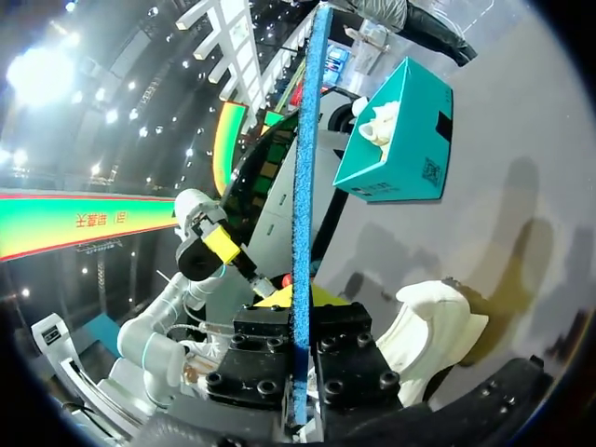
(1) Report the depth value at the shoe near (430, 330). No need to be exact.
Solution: 13 centimetres
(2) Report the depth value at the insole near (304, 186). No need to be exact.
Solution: 7 centimetres
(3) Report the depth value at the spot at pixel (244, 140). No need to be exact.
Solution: 618 centimetres
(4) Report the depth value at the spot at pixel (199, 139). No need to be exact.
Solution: 588 centimetres
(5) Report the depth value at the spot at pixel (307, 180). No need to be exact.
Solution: 7 centimetres
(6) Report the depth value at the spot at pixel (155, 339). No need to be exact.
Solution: 31 centimetres
